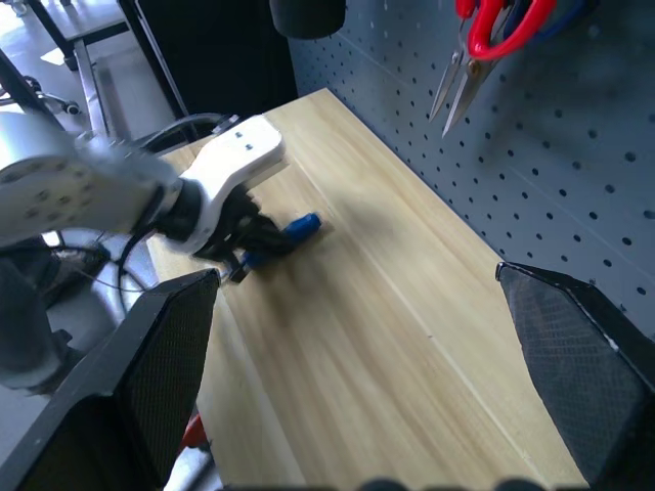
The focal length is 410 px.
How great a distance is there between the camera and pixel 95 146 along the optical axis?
0.249 m

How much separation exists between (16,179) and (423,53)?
301mm

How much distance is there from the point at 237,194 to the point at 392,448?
222 mm

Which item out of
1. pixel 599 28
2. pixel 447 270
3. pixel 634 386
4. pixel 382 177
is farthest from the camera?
pixel 382 177

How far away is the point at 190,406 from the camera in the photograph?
8.3 cm

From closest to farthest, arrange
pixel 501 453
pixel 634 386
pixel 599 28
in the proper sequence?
1. pixel 634 386
2. pixel 599 28
3. pixel 501 453

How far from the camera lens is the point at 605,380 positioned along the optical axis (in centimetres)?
6.6

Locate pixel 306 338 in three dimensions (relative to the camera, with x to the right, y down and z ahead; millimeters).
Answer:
(-14, 79, 342)

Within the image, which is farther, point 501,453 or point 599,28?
point 501,453

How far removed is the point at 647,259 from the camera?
0.234 metres

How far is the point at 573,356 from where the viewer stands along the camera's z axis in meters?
0.074

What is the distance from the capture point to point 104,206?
0.835 feet

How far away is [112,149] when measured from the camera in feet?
0.853

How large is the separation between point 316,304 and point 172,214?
0.477ft

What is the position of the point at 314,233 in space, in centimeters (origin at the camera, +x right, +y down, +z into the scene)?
(-0.8, -1.2, 40.8)

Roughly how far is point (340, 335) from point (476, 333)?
0.361 feet

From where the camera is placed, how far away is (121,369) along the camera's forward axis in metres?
0.062

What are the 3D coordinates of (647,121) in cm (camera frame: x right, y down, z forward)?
(16.1, -6.2, 19.7)

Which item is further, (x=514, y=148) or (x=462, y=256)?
(x=462, y=256)

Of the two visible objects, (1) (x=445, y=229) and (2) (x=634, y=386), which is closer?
(2) (x=634, y=386)

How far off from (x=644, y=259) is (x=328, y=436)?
9.26 inches

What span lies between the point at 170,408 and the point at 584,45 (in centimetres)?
25.0

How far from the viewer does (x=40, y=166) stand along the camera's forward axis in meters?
0.207
